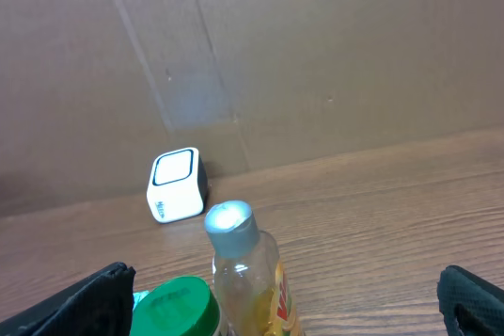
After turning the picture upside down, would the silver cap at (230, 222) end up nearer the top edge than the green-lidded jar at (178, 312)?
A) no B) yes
A) no

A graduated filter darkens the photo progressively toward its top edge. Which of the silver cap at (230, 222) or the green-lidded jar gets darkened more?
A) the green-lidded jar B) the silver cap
B) the silver cap

